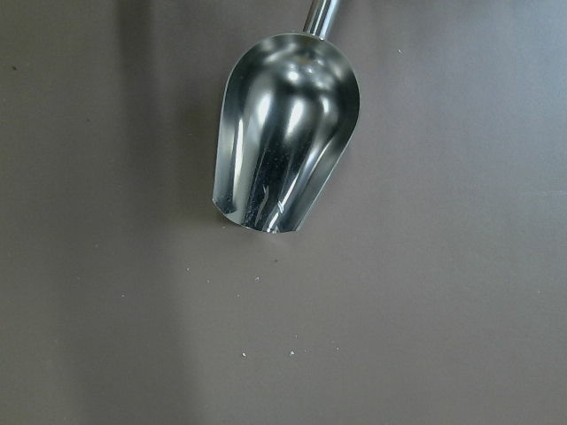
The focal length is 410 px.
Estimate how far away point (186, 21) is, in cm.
31.7
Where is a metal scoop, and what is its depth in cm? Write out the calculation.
Pixel: (285, 133)
Edges: (275, 232), (299, 33)
Apparent size = √((299 - 275)² + (232 - 33)²) = 200 px
True size ≈ 14.4 cm
Distance = focal length × true size / apparent size = 410 × 14.4 / 200 = 29.5 cm
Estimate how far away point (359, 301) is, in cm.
34.0
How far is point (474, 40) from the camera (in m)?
0.340
